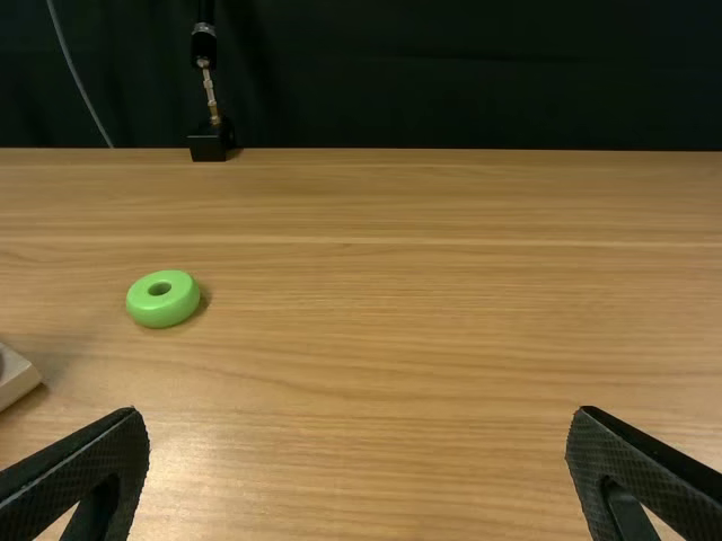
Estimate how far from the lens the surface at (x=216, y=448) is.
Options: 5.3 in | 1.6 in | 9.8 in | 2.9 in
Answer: 9.8 in
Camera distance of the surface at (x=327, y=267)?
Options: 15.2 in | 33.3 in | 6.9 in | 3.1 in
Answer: 15.2 in
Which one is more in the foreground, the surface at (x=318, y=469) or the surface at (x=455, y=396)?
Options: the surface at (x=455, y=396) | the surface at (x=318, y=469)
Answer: the surface at (x=318, y=469)
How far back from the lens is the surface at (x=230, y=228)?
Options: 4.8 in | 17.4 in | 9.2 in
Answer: 17.4 in
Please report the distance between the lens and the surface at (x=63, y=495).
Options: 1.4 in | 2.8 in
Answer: 2.8 in
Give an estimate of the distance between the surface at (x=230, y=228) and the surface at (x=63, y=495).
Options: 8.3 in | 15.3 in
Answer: 15.3 in
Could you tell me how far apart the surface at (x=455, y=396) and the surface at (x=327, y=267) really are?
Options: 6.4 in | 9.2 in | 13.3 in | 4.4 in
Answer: 6.4 in
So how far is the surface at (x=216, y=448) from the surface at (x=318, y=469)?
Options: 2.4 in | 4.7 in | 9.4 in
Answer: 2.4 in
